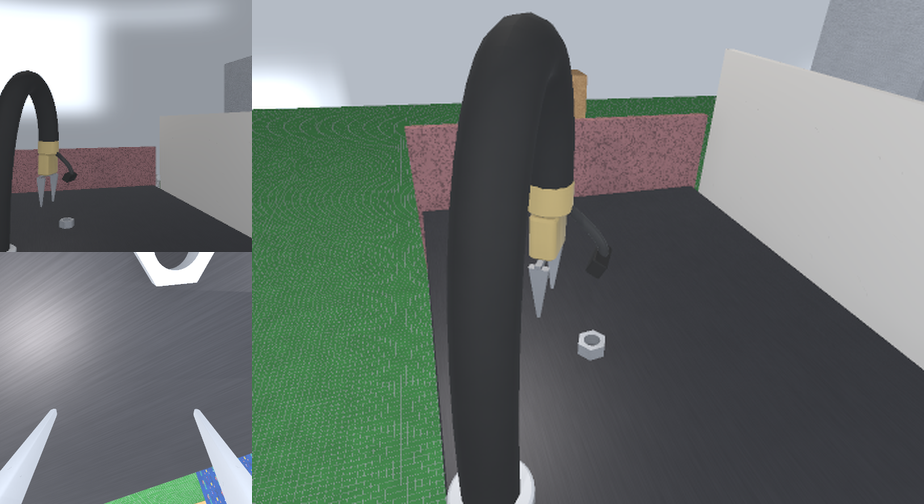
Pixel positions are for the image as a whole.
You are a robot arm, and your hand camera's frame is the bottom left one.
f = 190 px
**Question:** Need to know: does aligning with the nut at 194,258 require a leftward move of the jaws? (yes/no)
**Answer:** no

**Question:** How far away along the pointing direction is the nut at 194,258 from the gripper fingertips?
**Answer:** approximately 36 mm

